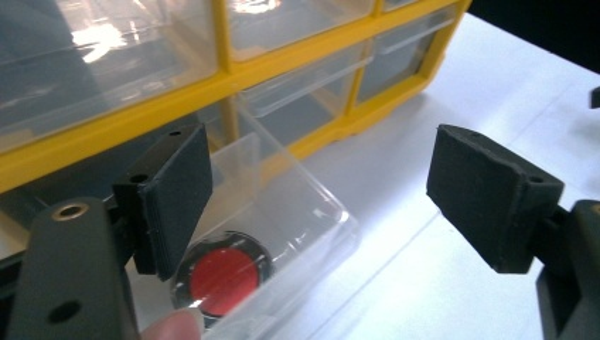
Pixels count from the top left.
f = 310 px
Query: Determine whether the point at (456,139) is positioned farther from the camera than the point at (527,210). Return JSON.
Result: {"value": true}
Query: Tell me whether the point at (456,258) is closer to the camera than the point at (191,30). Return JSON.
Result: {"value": false}
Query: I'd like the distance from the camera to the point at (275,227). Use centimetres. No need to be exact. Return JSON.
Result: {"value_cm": 24}
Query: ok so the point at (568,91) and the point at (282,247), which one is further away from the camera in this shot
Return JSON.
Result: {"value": "point at (568,91)"}
